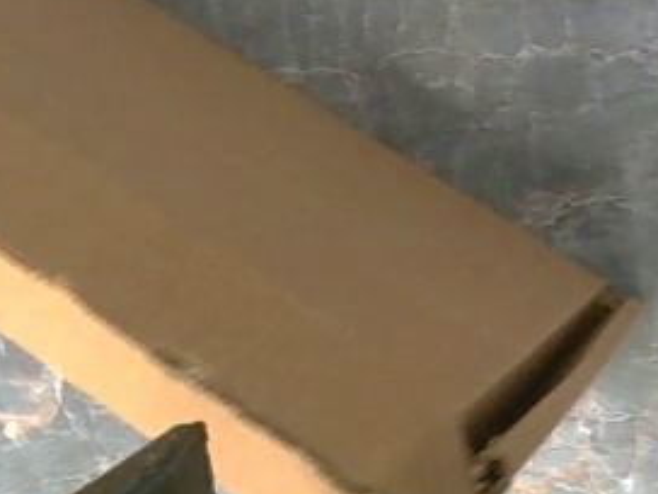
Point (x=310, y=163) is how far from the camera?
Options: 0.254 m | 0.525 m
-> 0.254 m
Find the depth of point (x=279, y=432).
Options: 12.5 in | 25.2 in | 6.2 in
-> 6.2 in
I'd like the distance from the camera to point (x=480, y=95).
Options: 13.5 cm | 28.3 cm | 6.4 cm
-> 28.3 cm
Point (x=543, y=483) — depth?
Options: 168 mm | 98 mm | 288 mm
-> 288 mm
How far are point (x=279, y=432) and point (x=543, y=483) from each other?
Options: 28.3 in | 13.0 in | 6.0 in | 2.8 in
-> 6.0 in
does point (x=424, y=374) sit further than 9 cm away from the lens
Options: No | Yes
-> Yes
